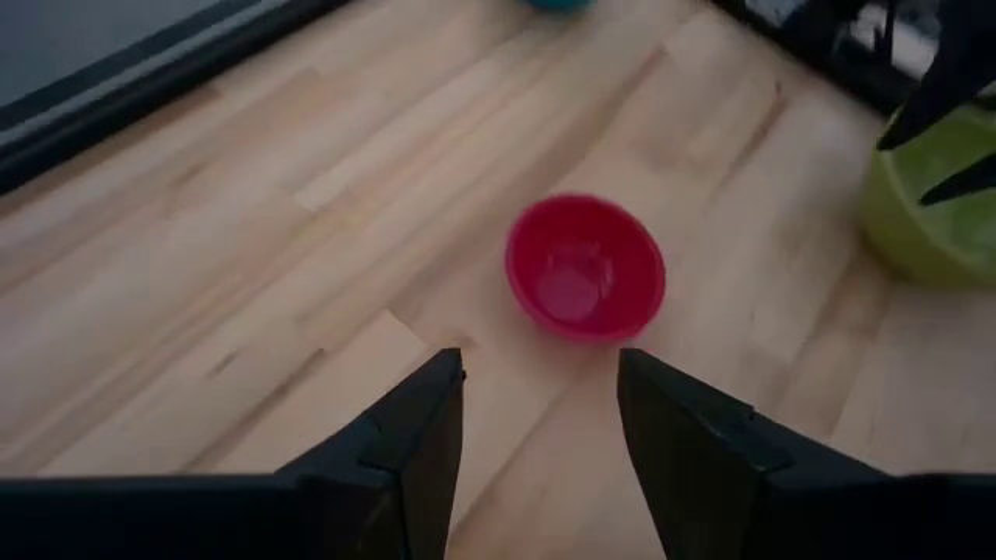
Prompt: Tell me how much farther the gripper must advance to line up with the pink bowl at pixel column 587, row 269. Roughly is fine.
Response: 28 centimeters

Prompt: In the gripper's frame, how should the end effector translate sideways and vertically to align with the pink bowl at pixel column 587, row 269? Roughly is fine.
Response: 6 centimeters right / 7 centimeters down

